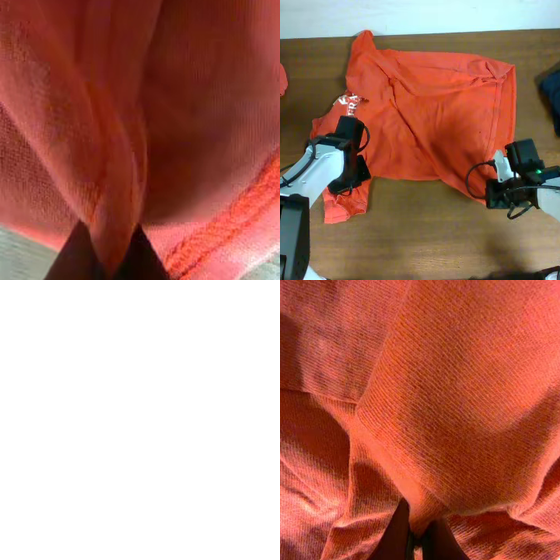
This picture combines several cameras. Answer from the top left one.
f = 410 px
Pixel (x=72, y=167) sits 0.091 m from the camera.
Pixel (x=57, y=251) sits 0.117 m from the camera.
Pixel (x=161, y=121) sits 0.090 m from the camera.
Pixel (x=90, y=140) sits 0.090 m from the camera.
